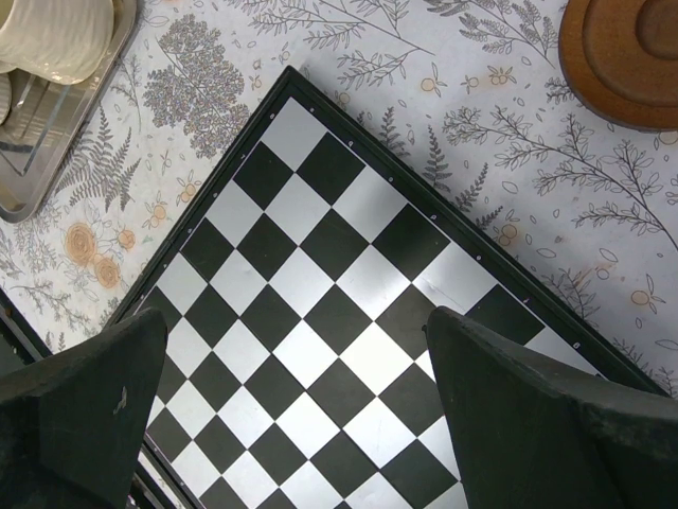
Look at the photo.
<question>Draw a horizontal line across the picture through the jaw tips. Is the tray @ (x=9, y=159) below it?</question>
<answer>no</answer>
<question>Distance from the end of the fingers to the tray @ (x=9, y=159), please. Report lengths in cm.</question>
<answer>43.5</answer>
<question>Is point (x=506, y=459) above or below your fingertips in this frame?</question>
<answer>below</answer>
